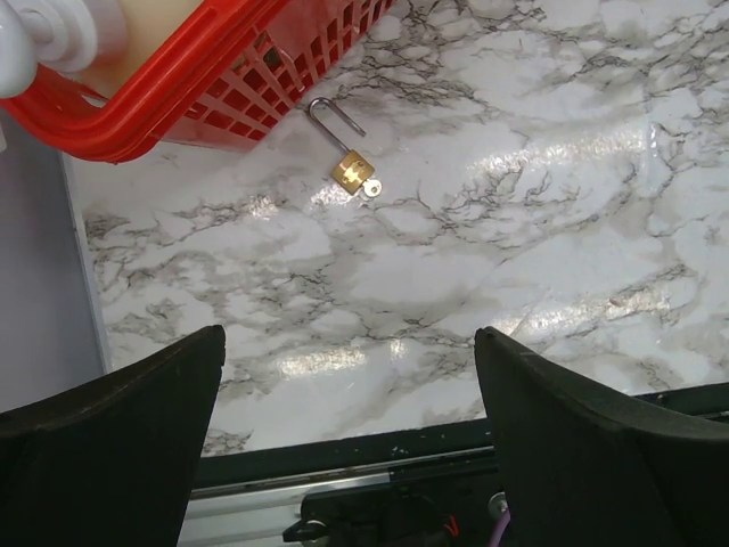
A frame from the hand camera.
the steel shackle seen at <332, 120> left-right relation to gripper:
Left
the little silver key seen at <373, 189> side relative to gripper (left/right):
Right
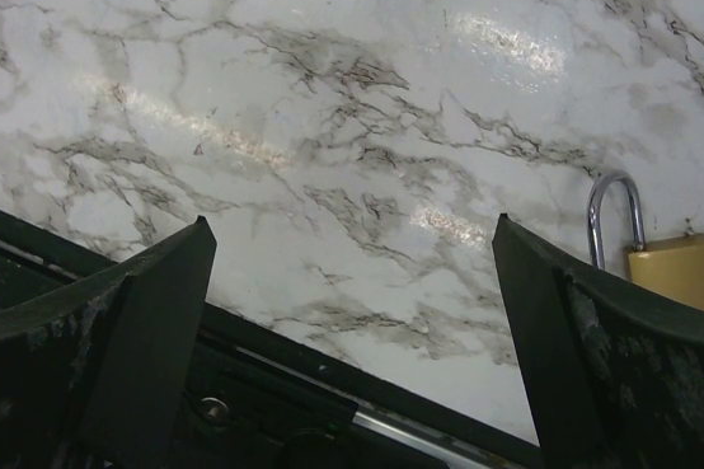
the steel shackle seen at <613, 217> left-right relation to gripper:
Right
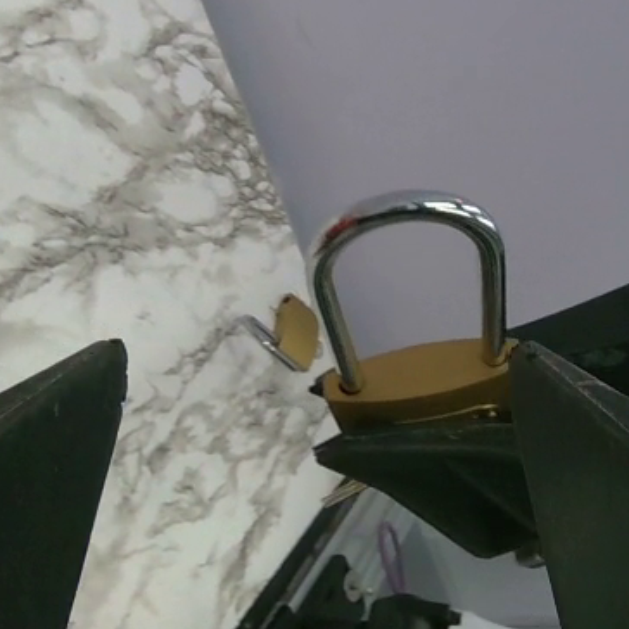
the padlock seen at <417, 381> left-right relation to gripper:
Right
